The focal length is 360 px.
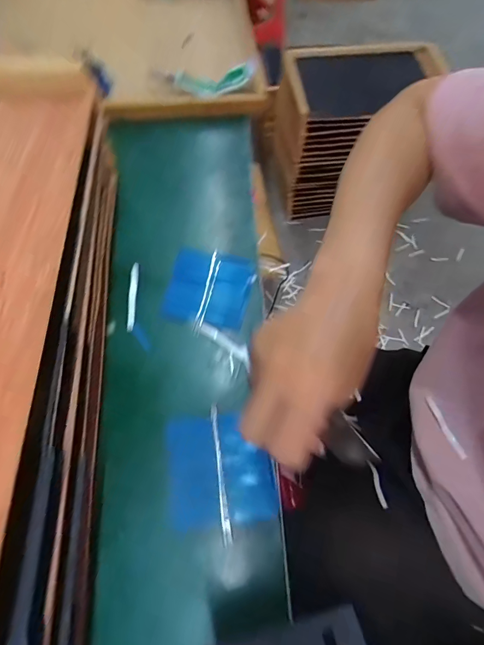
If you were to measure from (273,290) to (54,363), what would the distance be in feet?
3.154

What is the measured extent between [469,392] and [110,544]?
11.82 inches

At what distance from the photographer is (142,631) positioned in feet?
0.754

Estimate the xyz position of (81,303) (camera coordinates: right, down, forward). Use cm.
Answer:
(-11.5, -1.4, 25.7)

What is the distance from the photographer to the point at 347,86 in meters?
1.229

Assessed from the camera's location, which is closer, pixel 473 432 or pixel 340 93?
pixel 473 432

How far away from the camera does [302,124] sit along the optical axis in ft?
3.259

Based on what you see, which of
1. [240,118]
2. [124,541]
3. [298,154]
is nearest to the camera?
[124,541]

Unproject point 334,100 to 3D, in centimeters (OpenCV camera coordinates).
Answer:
(33.3, -80.1, 127.0)

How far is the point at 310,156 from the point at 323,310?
100.5 centimetres

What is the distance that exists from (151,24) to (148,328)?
0.491m

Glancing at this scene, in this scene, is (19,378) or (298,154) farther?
(298,154)

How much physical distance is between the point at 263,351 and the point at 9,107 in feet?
0.889

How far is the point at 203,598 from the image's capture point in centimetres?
24.0

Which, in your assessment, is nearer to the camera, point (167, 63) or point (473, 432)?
point (473, 432)

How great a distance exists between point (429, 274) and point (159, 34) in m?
1.053

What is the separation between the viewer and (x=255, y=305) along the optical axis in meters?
0.327

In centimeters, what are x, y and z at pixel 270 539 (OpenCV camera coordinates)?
(2.0, 15.0, 24.9)

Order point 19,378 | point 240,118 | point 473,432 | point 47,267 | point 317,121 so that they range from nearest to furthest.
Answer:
1. point 19,378
2. point 47,267
3. point 473,432
4. point 240,118
5. point 317,121

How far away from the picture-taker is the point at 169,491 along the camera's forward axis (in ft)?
0.838

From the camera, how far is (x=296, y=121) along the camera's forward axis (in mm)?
996

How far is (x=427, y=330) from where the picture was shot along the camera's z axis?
1.138 meters

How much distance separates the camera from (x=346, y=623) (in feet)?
0.532
